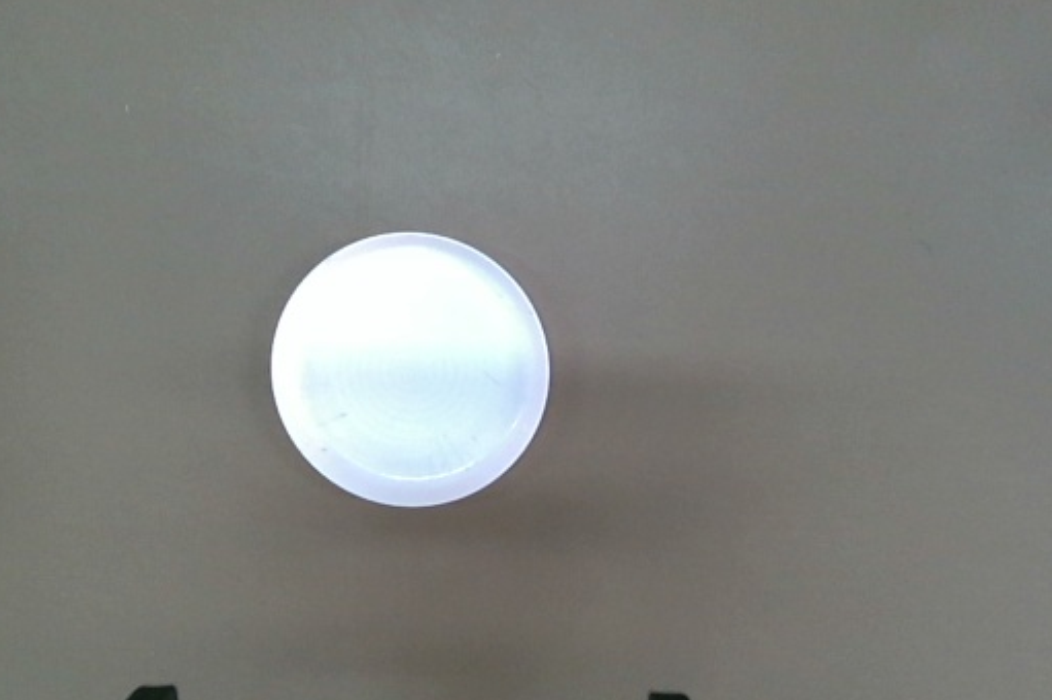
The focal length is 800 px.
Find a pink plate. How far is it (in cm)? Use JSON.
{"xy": [408, 369], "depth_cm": 54.5}
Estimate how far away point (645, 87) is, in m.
0.505
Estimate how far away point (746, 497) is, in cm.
56.6
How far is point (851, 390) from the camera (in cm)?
54.8
